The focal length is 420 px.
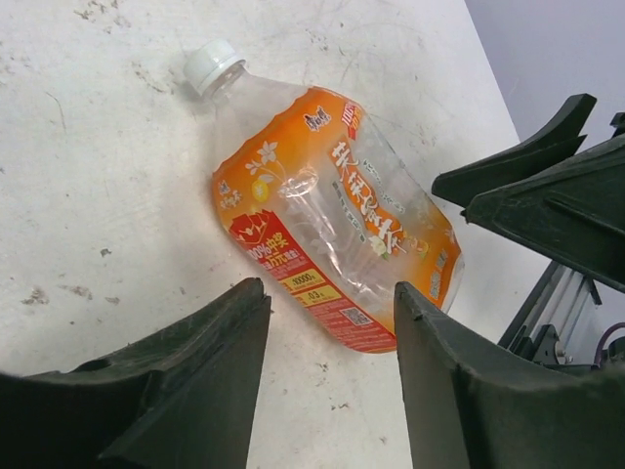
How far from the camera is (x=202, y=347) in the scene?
87 millimetres

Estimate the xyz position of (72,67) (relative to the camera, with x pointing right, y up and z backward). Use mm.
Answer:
(-116, 81, -212)

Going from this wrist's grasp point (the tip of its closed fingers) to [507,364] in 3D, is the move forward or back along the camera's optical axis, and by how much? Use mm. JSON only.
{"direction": "back", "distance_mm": 76}

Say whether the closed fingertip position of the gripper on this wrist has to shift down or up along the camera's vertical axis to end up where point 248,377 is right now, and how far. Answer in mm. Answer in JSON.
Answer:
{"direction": "down", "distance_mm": 23}

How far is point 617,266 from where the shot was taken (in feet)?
0.593

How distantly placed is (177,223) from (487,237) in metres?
0.347

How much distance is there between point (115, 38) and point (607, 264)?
270 mm

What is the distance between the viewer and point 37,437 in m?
0.047

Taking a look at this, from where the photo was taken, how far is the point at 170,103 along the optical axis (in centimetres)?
24.2

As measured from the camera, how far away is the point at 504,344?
0.423 metres

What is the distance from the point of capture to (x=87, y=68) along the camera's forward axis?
21.7 centimetres

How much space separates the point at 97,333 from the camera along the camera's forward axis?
19.1cm

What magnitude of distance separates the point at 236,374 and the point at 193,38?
0.223m

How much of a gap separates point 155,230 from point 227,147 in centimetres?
6.1

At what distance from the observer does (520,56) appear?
1.955 feet

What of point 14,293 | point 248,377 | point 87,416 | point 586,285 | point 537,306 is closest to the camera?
point 87,416

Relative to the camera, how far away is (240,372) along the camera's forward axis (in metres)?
0.116

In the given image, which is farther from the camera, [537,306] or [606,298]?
[606,298]

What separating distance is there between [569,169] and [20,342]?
24.2cm

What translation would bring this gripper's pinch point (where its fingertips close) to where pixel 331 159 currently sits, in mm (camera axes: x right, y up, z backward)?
(5, 57, -69)

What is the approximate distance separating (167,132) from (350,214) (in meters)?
0.110

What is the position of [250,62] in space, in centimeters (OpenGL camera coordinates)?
(-4.1, 11.6, -28.8)

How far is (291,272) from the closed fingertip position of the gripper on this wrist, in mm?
74

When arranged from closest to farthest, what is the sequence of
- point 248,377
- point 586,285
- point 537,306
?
point 248,377, point 537,306, point 586,285

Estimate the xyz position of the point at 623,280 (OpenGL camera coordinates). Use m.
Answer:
(0.139, -0.021, -0.178)

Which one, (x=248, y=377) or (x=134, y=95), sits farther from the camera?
(x=134, y=95)

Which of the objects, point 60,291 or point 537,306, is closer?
point 60,291
